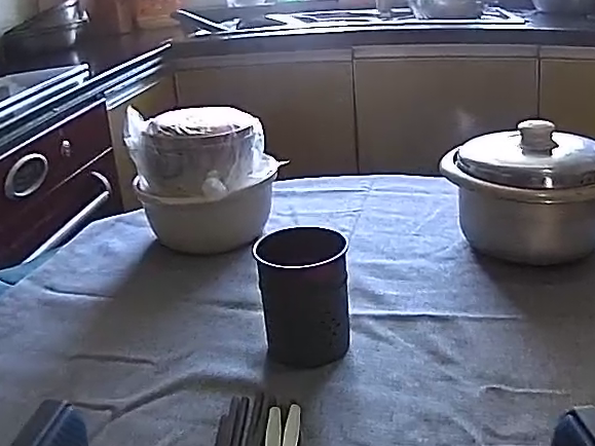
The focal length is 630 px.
Suppose the picture is rotated 270 degrees counterclockwise. Is the metal pot @ (533, 188) then in the top or bottom half?
Options: top | bottom
bottom
Suppose the left side of the image were blacked out. Would the metal pot @ (533, 188) be hidden?
Options: no | yes
no
